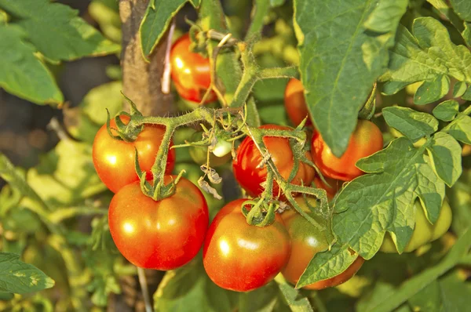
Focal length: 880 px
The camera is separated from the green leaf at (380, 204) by 578 millimeters.
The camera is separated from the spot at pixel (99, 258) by 790 millimeters.
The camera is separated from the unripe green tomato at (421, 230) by 622 millimeters.
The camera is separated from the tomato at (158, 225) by 583 millimeters.
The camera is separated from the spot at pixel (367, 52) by 505 millimeters.
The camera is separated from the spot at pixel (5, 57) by 539 millimeters.
